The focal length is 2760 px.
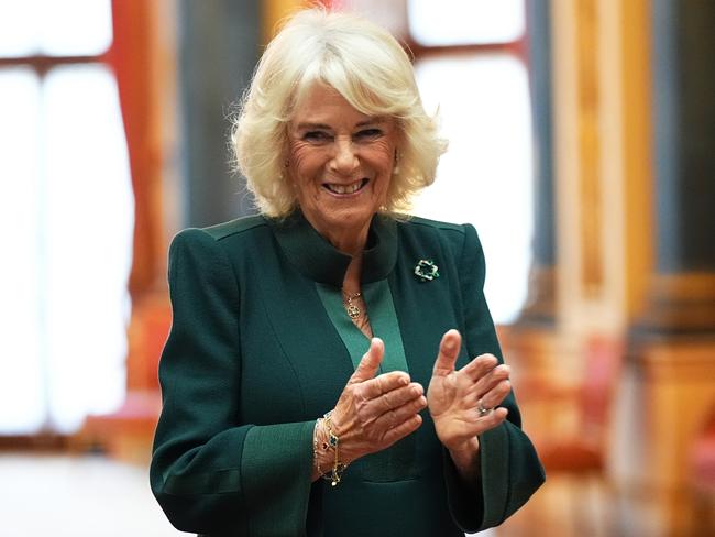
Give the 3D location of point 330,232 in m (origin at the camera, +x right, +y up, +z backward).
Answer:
(-0.05, 0.07, -5.09)

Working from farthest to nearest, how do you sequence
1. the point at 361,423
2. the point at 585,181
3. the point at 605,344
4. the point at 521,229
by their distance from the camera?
the point at 521,229, the point at 585,181, the point at 605,344, the point at 361,423

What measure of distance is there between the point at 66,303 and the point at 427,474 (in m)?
22.4

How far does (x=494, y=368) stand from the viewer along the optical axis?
4625mm

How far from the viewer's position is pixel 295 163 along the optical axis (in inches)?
195

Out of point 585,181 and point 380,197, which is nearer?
point 380,197

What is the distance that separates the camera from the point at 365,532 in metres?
4.83

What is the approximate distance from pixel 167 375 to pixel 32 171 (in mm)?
22922

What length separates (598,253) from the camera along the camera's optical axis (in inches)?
729

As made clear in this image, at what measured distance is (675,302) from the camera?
13.4 m

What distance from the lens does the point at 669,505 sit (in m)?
13.5

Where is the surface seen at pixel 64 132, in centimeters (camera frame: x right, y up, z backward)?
(-292, 135, -2742)

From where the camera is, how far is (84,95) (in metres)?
27.5

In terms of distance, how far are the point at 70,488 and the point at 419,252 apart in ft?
56.4

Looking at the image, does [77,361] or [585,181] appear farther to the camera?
[77,361]

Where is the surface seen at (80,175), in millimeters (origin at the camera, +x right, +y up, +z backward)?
(-2733, 918, -27219)

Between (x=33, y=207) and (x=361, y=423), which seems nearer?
(x=361, y=423)

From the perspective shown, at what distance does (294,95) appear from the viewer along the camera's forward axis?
4867mm

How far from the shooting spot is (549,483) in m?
17.8

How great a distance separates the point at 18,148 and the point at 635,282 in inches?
455

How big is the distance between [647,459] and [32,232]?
47.0 feet

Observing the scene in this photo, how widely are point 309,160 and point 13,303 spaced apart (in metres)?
22.8

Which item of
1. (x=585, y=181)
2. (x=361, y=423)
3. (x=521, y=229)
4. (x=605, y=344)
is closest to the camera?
(x=361, y=423)
